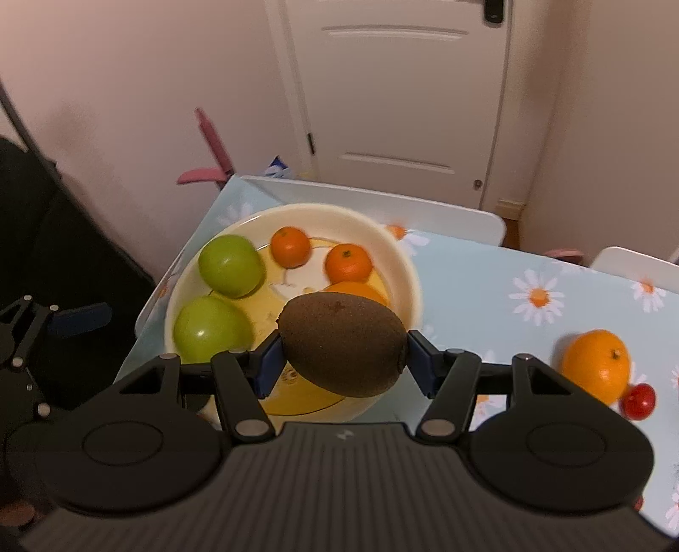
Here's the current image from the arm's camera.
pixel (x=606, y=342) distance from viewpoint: 15.7 cm
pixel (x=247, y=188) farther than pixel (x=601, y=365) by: 15.5 cm
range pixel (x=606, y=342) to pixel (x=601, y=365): 1.8 cm
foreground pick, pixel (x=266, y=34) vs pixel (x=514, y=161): Pixel (x=266, y=34)
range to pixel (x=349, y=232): 27.3 cm
